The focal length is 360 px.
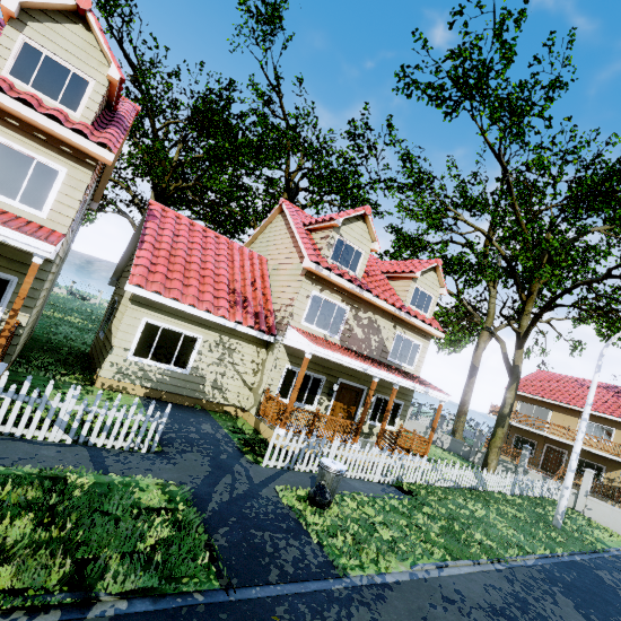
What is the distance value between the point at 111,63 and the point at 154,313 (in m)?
6.80

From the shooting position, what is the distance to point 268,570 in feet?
17.6

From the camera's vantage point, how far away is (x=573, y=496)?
1945 centimetres

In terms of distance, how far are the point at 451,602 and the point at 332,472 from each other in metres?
3.17

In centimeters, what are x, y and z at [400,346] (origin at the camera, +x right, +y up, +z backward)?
(424, -169, -1680)

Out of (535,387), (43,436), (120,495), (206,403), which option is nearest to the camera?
(120,495)

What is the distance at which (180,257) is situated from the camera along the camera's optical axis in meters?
13.0

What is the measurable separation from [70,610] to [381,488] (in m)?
9.26

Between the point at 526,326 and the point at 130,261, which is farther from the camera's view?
the point at 526,326

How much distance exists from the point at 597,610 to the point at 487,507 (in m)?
5.12

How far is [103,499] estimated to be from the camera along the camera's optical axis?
5481mm

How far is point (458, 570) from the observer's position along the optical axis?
7.51 metres

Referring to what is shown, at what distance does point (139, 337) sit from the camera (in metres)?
11.7

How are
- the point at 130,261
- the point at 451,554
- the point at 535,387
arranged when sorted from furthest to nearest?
the point at 535,387 > the point at 130,261 > the point at 451,554

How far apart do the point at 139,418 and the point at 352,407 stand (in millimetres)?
9742

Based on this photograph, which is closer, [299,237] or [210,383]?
[210,383]

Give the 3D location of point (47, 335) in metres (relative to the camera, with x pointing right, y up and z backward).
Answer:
(-11.97, -1.19, -16.96)

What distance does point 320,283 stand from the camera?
14.1 meters

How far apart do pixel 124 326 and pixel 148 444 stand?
479 centimetres

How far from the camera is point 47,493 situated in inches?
211

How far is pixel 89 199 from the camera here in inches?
559

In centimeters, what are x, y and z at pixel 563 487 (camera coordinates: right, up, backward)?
(1003, -699, -1366)

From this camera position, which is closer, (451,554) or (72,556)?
(72,556)
